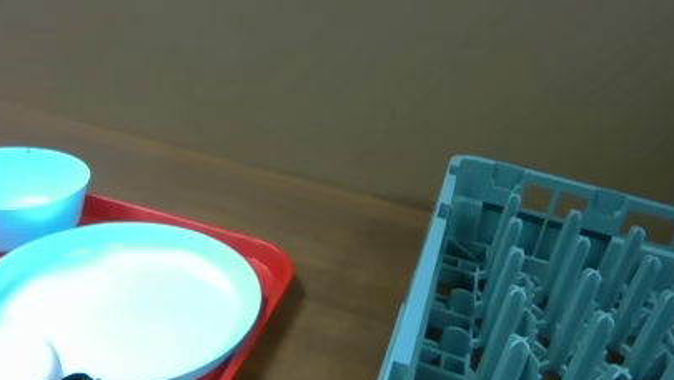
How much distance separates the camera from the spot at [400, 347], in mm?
Roughly 240 mm.
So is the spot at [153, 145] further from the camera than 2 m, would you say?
no
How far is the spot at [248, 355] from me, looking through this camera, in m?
Approximately 0.37 m.
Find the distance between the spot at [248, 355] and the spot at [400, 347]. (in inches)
I'd say 6 in.
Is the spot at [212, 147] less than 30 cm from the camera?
no
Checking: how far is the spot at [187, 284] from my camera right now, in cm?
Close to 42 cm.
